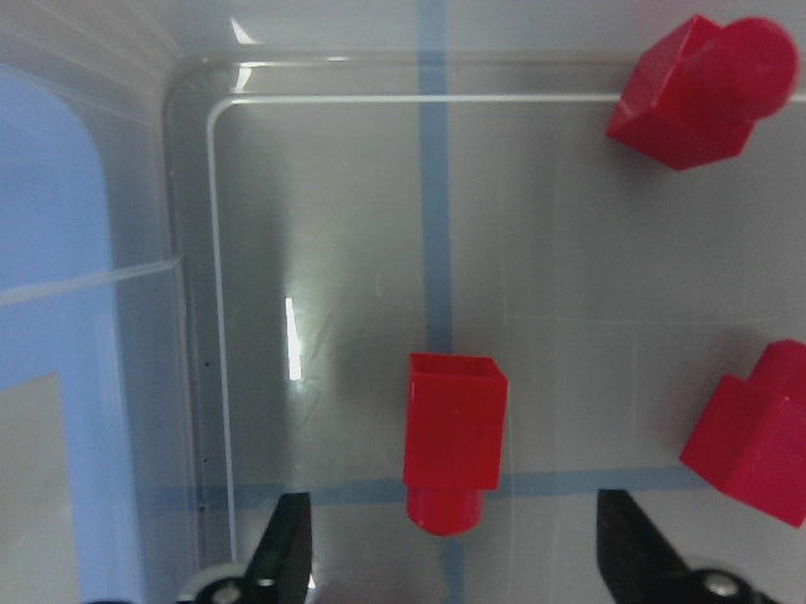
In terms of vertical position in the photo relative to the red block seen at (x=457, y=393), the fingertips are further down.
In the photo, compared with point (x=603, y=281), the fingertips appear lower.
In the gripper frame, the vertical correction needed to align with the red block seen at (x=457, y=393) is 0.026 m up.
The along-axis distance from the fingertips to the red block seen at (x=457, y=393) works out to 0.028 m.
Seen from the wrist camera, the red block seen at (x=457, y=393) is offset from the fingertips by 0.004 m to the right.
